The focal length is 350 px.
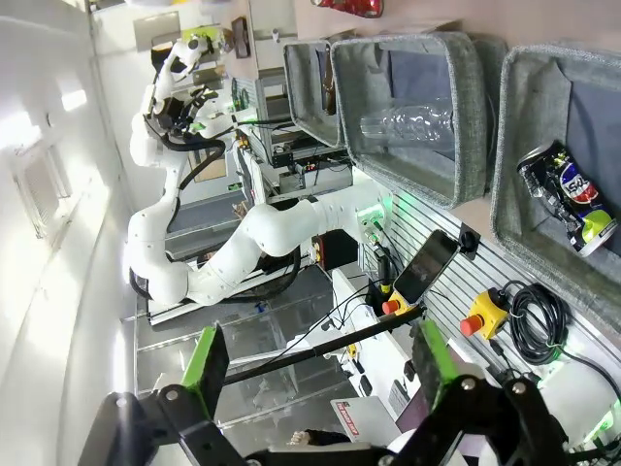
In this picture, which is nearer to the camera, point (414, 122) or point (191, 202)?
point (414, 122)

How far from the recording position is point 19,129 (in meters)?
1.939

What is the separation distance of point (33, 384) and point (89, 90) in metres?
4.090

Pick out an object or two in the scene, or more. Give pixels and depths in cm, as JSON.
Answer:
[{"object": "dark can", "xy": [568, 199], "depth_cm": 28.5}]

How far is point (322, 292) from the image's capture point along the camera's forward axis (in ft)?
13.209

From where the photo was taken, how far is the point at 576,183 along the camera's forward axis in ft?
0.921

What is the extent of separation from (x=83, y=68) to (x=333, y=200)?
15.595 feet

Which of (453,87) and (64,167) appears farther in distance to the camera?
(64,167)

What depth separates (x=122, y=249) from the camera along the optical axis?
4210 mm

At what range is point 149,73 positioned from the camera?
4559 mm

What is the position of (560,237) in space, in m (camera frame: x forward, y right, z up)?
(0.338, 0.292, 0.002)

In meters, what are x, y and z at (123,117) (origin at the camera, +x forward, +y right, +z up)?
(4.697, -2.913, 1.889)

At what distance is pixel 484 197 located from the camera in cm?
45.6

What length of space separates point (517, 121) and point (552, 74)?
0.068m

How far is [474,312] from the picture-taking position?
66.4cm

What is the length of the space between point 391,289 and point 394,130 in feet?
1.996

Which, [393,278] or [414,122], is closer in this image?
[414,122]

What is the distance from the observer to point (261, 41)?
194.3 cm
